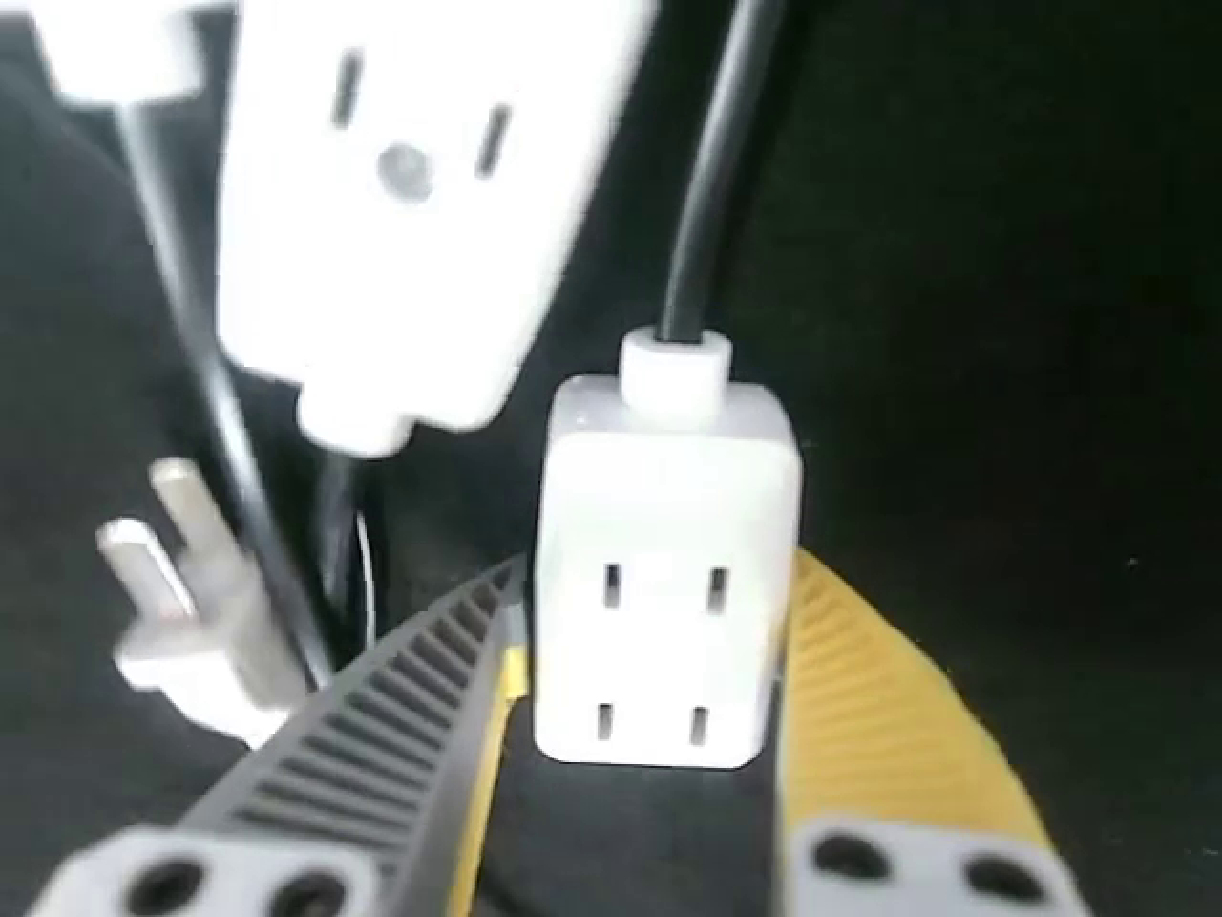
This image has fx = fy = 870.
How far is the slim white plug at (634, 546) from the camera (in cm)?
9.6
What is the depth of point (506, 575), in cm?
11.7
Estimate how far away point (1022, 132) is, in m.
0.09
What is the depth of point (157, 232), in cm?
8.7
